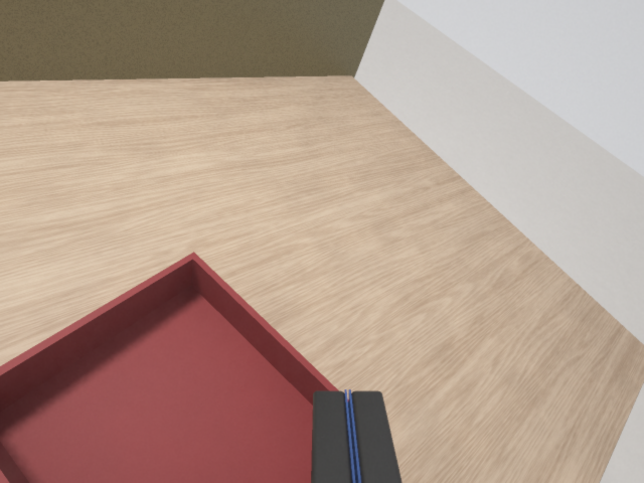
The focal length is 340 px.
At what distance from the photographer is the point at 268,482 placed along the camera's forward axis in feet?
0.868

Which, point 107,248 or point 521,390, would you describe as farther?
point 521,390

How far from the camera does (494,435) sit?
0.351 m

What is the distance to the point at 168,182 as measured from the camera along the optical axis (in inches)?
16.78

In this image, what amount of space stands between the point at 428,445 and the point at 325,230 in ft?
0.872

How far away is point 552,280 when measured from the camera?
55.0 centimetres

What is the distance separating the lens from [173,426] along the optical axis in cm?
26.8

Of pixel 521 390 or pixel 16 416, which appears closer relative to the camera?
pixel 16 416

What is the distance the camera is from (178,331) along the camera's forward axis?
1.032 ft

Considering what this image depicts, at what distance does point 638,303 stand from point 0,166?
8.833 feet

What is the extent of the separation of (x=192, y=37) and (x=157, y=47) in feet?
0.186

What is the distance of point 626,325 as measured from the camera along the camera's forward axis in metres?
1.774

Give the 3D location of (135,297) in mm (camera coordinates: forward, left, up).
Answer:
(280, 153, -46)

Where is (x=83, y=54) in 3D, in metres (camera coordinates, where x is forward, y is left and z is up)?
(0.474, 0.332, 0.259)

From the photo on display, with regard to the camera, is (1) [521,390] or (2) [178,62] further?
(2) [178,62]

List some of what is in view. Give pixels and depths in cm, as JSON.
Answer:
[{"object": "tray", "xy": [161, 392], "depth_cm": 28.0}]

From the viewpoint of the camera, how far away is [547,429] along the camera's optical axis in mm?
375

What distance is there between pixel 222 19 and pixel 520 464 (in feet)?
2.326
